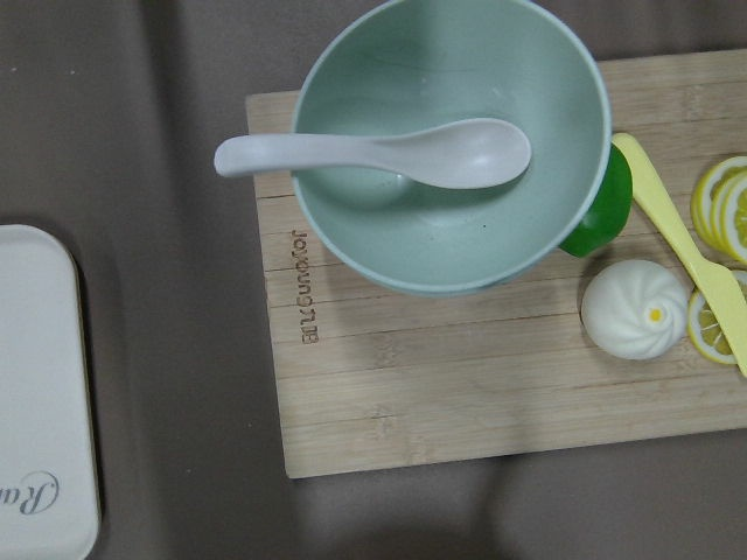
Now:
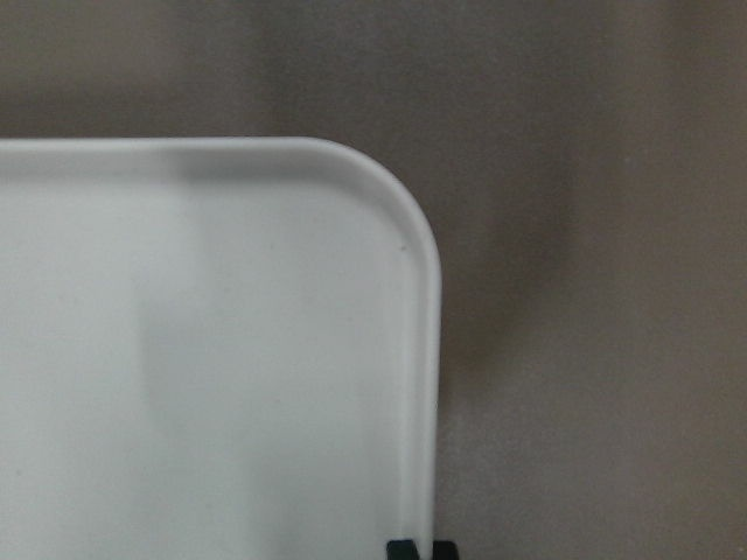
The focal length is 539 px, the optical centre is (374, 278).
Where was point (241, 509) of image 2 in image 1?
out of view
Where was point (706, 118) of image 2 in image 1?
[183, 204]
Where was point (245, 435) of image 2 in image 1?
out of view
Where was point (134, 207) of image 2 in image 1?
out of view
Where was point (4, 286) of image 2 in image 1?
out of view
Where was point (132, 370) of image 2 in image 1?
out of view
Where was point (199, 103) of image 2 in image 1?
out of view
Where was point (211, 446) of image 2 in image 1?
out of view
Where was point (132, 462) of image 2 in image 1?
out of view
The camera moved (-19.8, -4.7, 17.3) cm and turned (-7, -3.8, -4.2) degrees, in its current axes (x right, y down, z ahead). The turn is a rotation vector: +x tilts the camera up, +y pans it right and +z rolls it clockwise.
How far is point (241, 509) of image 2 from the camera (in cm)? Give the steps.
In image 1: out of view, so can't triangulate
Depth by eye ≈ 18.2 cm
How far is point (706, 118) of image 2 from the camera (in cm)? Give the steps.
In image 1: (183, 204)
Lens distortion: small
Without the rotation = (183, 204) rotated by (7, 3.8, 4.2) degrees = (226, 125)
Disparity in x = 226 - 706 = -480 px
Pixels from centre = 226 - 374 = -148 px
Depth = (focal length · move right - pixels from centre · move ahead) / disparity = (539 · (-19.8) - (-148) · 17.3) / (-480) = (-10672.2 - (-2560.4)) / (-480) = -8111.8 / (-480) = 16.9 cm
